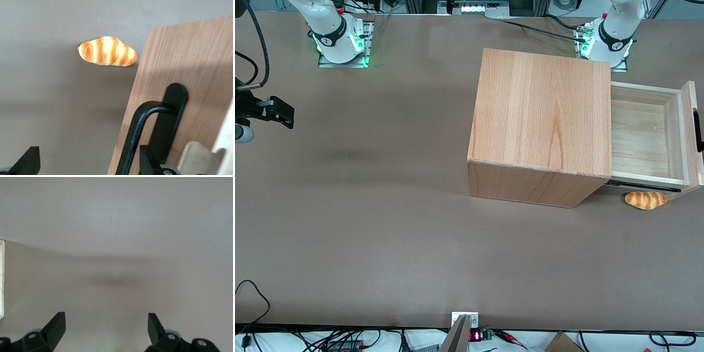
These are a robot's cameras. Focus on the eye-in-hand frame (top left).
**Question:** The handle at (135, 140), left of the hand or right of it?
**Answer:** Right!

